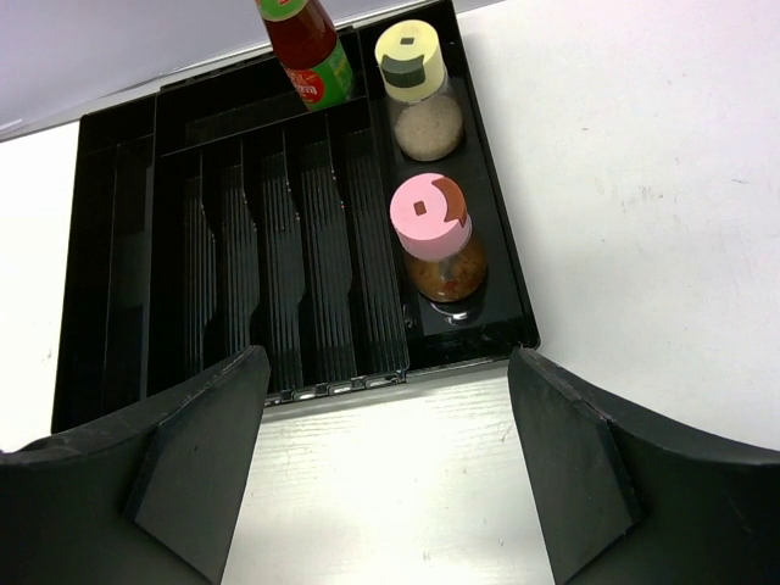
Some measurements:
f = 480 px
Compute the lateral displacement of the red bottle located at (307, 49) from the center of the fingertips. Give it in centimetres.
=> My estimate is 6.3 centimetres to the left.
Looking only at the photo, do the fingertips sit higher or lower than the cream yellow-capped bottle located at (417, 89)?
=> In the photo, the fingertips appear lower than the cream yellow-capped bottle located at (417, 89).
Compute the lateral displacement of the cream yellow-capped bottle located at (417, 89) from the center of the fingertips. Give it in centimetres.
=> My estimate is 2.1 centimetres to the right.
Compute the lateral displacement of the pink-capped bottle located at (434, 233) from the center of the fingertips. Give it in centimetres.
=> My estimate is 2.9 centimetres to the right.
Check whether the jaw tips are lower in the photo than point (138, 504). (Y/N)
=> N.
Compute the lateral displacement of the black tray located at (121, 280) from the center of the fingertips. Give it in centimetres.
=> My estimate is 26.2 centimetres to the left.
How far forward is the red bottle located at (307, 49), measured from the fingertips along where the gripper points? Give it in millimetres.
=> 306 millimetres more.
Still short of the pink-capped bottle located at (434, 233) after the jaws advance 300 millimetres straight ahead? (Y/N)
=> N
